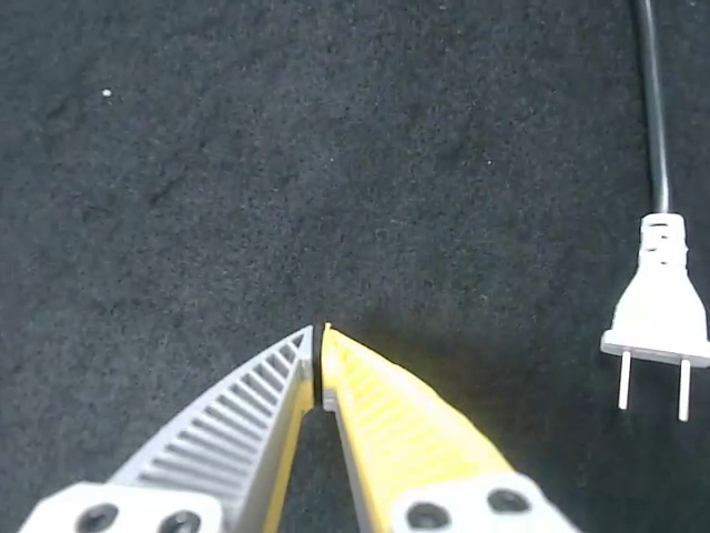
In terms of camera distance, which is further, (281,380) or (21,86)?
(21,86)

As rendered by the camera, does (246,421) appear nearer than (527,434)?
Yes

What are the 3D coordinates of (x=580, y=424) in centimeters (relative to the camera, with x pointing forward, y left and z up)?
(13.6, -6.3, -4.4)

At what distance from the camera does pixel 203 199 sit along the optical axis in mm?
145

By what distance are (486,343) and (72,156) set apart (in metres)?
0.129

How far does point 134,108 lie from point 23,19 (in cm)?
4.6

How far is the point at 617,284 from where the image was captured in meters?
0.139

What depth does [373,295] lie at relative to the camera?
0.461 feet

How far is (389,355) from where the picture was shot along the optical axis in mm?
139

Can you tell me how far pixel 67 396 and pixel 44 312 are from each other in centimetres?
2.4

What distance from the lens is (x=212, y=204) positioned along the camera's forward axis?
0.474 ft

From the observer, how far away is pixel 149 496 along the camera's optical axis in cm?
7.1

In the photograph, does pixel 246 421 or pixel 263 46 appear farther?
pixel 263 46

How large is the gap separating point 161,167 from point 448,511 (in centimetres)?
11.9

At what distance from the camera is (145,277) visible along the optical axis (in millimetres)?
143

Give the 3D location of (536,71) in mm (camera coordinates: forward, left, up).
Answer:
(146, -56, 55)

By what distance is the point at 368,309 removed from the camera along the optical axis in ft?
0.460

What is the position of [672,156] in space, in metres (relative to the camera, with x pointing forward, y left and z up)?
(0.143, -0.093, 0.030)

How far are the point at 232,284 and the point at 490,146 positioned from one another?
0.083m

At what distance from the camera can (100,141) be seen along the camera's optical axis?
0.484 ft

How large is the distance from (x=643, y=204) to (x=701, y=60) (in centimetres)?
4.7
